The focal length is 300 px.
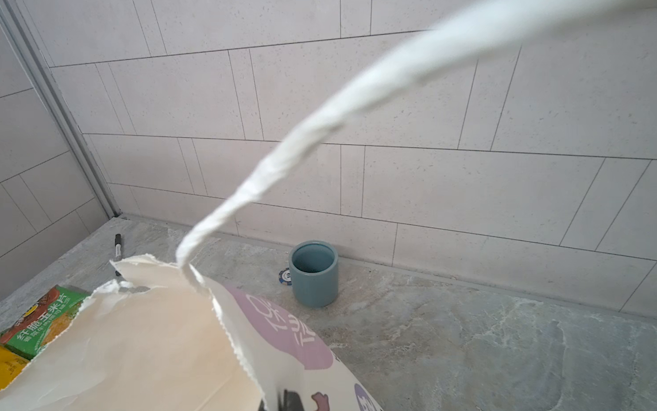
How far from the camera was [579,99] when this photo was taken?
15.29 inches

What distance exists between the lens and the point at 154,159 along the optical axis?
0.619 m

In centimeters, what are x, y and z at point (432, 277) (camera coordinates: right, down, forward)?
(16.8, 11.6, 52.0)

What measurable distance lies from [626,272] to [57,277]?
95.2cm

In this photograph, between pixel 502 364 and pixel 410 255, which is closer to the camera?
pixel 502 364

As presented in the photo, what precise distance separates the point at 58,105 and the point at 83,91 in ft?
0.289

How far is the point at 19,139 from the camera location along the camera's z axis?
0.548 m

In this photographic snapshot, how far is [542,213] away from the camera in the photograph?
457mm

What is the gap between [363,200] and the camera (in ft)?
1.726

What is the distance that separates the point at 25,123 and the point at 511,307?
0.958 meters

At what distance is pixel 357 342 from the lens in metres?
0.417

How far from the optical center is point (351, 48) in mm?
421

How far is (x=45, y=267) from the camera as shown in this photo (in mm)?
595

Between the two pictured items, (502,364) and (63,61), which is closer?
(502,364)

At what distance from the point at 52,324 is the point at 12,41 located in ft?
1.735

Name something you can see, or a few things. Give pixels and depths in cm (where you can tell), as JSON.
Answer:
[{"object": "white paper bag", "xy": [128, 369]}, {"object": "grey-blue cup", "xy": [314, 275], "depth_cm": 42.5}]

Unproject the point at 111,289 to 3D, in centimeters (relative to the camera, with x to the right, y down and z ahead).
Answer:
(-10.1, 3.6, 12.2)

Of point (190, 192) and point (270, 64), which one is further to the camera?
point (190, 192)
